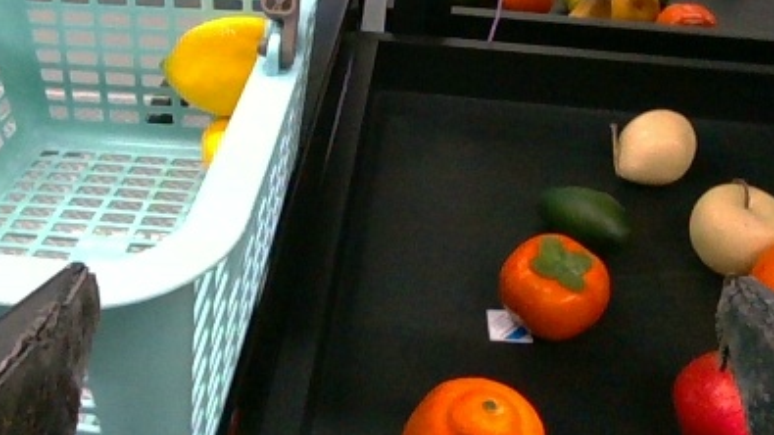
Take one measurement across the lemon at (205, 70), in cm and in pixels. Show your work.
Physical size: about 6.4 cm
Edge pixels: (188, 105), (235, 15)
Size in the image = sqrt((235 - 188)^2 + (105 - 15)^2) = 102 px
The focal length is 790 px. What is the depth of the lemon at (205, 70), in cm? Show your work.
Depth = focal length * physical size / size in the image = 790 * 6.4 / 102 = 49.6 cm
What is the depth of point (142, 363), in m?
0.22
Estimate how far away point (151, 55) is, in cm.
54.0
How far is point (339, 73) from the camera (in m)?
0.82
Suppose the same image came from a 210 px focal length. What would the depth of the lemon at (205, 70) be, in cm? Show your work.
Depth = focal length * physical size / size in the image = 210 * 6.4 / 102 = 13.2 cm
